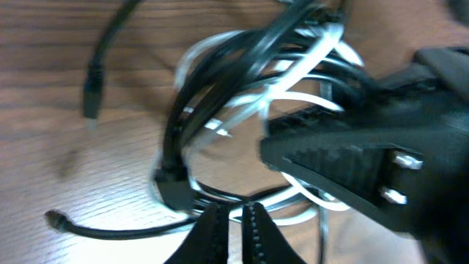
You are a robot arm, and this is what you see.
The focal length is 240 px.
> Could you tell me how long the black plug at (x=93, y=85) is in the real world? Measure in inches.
1.9 in, roughly.
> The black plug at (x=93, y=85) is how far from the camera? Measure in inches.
The camera is 7.1 in from the black plug at (x=93, y=85).
